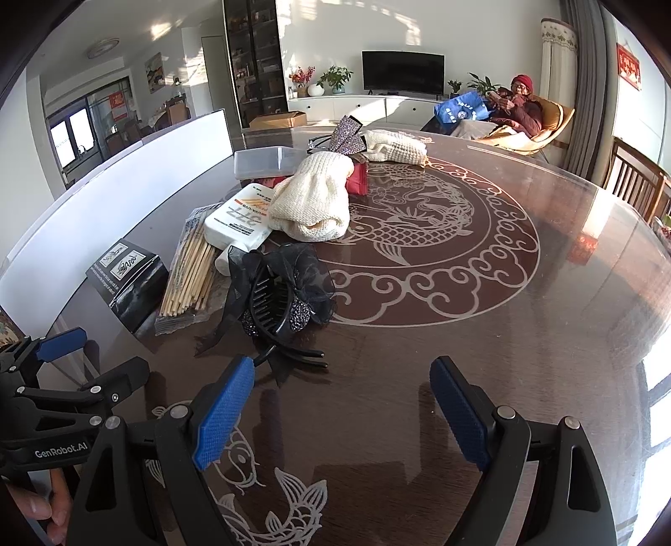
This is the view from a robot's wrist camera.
Input: What's the camera depth reading for the sparkly clip located at (346, 134)?
(A) 3.6 inches (B) 9.6 inches (C) 5.9 inches
Output: (B) 9.6 inches
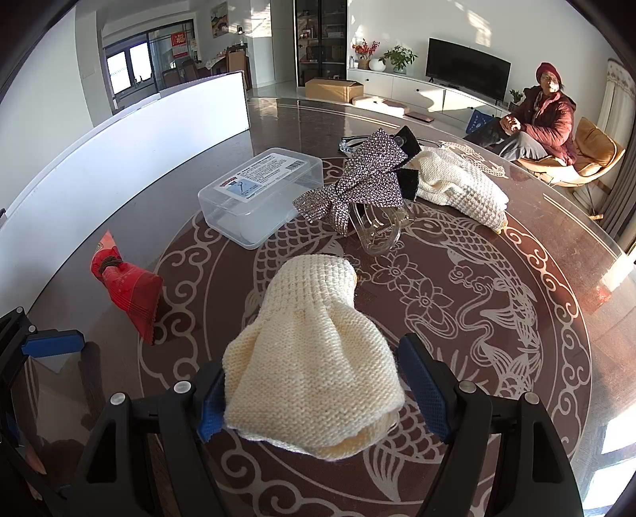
Input: What's the camera depth reading for the sequinned bow located at (366, 179)?
(A) 2.5 inches (B) 5.1 inches (C) 1.2 inches
Output: (B) 5.1 inches
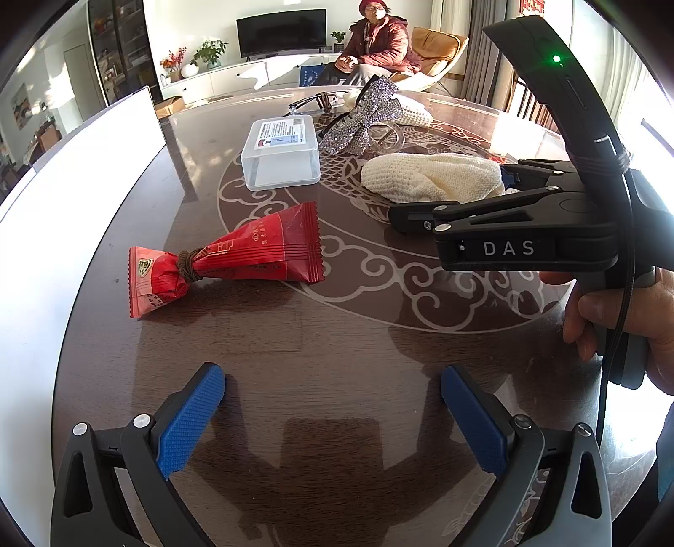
Input: What's the camera depth reading for the spot at (412, 354)?
(A) 10.0 inches (B) 3.6 inches (C) 7.1 inches (D) 5.1 inches
Output: (D) 5.1 inches
